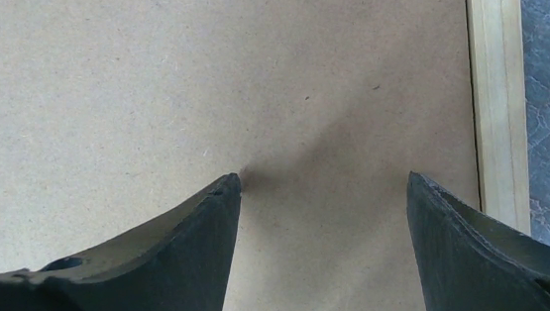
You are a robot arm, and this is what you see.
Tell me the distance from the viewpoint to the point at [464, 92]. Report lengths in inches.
6 in from the camera.

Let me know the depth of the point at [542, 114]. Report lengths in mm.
Depth: 144 mm.

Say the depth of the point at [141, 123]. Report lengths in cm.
Roughly 16 cm from the viewpoint.

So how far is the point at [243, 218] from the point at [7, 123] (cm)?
Roughly 10 cm in a straight line.

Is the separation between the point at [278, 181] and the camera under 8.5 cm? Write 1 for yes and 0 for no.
0

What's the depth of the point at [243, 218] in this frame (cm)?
Close to 17 cm.

